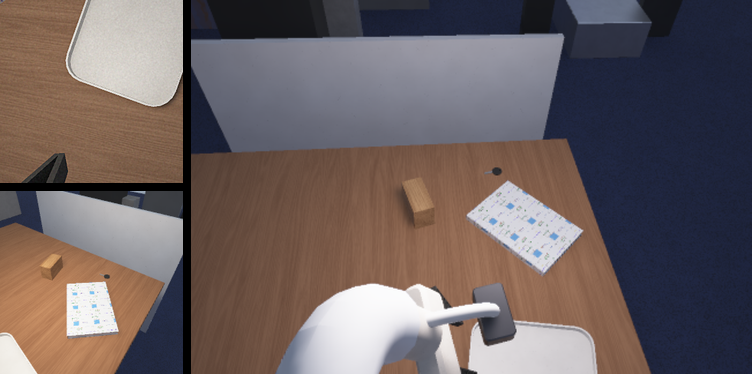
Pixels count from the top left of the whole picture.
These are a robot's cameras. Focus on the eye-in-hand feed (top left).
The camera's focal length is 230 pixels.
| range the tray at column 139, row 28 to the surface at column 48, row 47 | 16 cm. |
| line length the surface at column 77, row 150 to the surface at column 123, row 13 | 23 cm. |
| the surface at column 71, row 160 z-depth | 39 cm. |
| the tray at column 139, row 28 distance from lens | 36 cm. |
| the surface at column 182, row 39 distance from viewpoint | 34 cm. |
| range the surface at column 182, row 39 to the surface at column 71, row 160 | 26 cm. |
